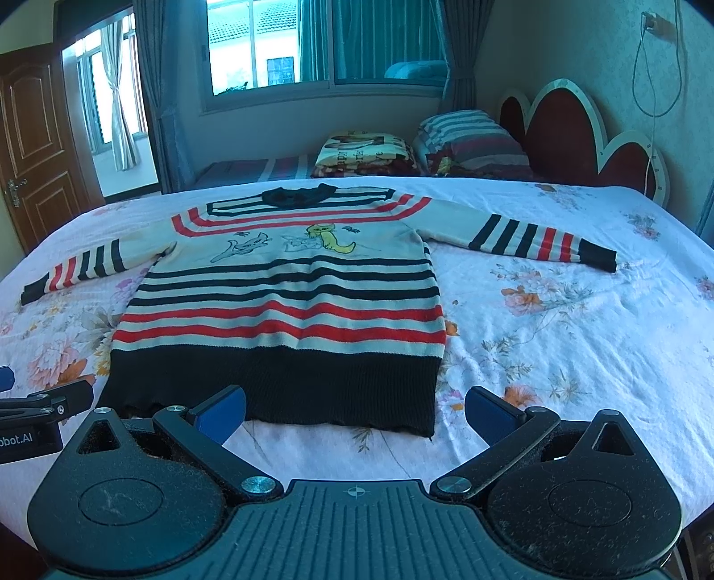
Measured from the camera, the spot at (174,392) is 29 centimeters away.
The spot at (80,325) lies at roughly 37 centimeters from the camera.
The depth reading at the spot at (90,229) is 64 centimeters.
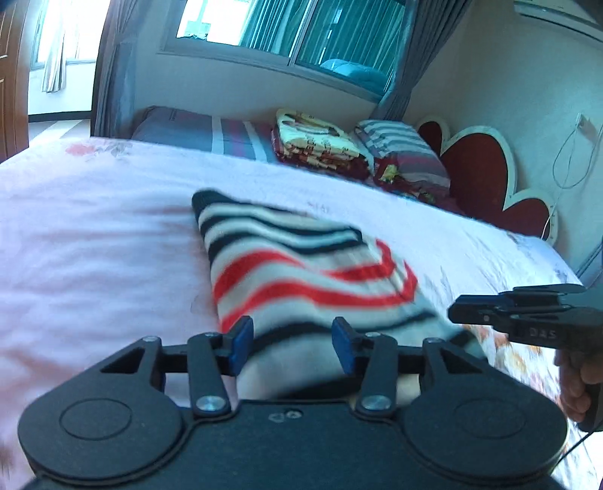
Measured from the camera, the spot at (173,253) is 26 centimeters away.
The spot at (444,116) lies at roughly 182 centimeters from the camera.
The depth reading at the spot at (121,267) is 22 centimeters.
